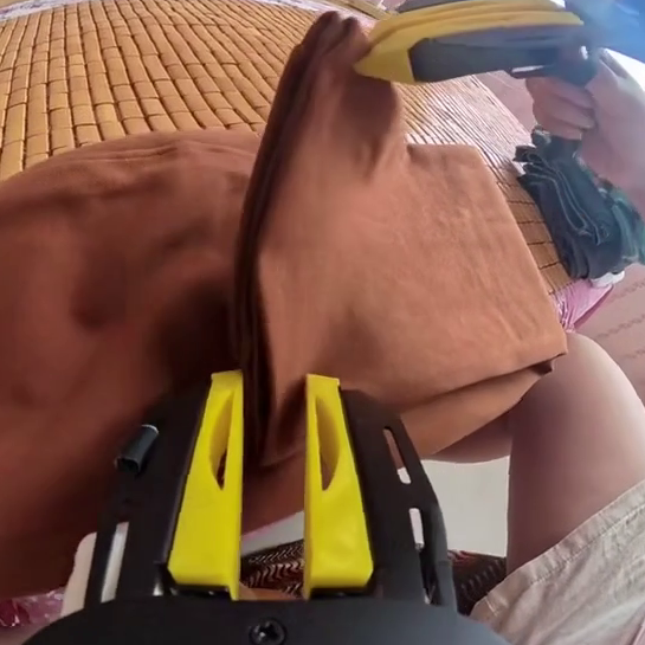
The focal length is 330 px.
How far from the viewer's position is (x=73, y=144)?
0.209 metres

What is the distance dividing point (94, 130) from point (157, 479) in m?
0.306

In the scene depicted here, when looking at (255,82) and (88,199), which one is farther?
(255,82)

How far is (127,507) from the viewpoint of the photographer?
0.197 feet

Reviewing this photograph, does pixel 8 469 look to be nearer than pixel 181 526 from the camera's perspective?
No

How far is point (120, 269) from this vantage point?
0.145m

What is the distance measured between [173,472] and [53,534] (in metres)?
0.092

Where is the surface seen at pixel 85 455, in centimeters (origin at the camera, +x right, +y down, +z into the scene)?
(-9.8, 5.2, 10.7)

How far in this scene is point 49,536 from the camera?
8.9 cm

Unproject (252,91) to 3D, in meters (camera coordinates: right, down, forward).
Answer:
(-0.071, -0.268, 0.333)

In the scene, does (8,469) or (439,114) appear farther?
(439,114)

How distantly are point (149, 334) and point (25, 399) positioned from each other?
2.59 inches

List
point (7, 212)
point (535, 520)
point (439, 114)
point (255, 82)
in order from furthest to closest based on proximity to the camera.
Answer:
1. point (439, 114)
2. point (255, 82)
3. point (535, 520)
4. point (7, 212)

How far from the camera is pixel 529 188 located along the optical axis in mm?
523

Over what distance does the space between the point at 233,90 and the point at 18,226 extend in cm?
29.6

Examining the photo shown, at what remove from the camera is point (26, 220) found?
0.408 feet

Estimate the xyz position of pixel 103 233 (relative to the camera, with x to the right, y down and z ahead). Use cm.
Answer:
(-11.0, -5.0, 14.6)

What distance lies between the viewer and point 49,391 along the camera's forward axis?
0.364 ft

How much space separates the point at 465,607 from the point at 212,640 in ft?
1.119

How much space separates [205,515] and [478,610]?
0.278 meters

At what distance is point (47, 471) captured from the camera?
0.317ft

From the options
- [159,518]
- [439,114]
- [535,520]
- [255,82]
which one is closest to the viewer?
[159,518]

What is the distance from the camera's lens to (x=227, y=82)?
32.6 centimetres
